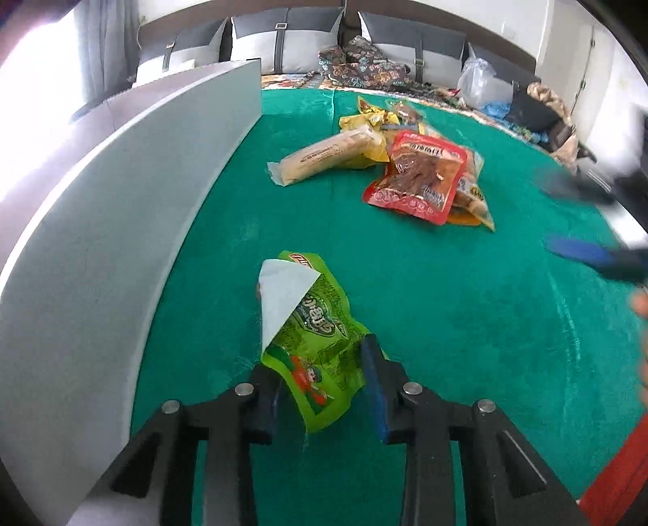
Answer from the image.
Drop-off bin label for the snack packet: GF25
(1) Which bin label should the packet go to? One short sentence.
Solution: The packet should go to the bin labelled GF25.
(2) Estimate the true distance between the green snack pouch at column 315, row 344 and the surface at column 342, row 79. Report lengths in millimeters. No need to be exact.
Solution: Approx. 985 mm.
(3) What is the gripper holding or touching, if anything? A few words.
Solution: A green snack pouch
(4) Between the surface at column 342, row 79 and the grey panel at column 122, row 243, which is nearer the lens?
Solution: The grey panel at column 122, row 243.
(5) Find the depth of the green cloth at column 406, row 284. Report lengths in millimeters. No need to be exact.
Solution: Approx. 151 mm.
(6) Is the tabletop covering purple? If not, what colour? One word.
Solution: Green
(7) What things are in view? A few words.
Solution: Snack packets, cushions, grey panel, plastic bag, gripper
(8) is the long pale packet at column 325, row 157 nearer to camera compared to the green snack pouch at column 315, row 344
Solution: No.
